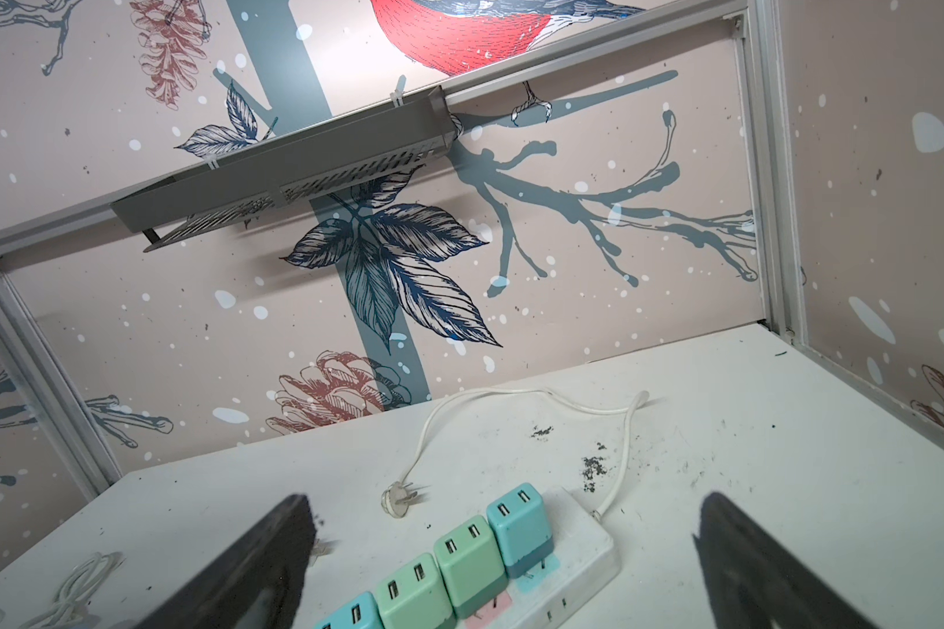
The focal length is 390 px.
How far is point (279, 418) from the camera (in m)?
0.698
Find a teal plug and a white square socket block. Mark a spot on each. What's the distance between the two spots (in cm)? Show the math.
Teal plug: pixel (516, 513), depth ≈ 28.4 cm
White square socket block: pixel (547, 595), depth ≈ 27.3 cm
Offset across the image ≈ 5.2 cm
Depth offset = 28.4 - 27.3 = 1.1 cm
Distance = √(offset across the image² + depth offset²) = √(5.2² + 1.1²) = 5.3 cm
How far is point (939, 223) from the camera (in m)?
0.330
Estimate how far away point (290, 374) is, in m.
0.680
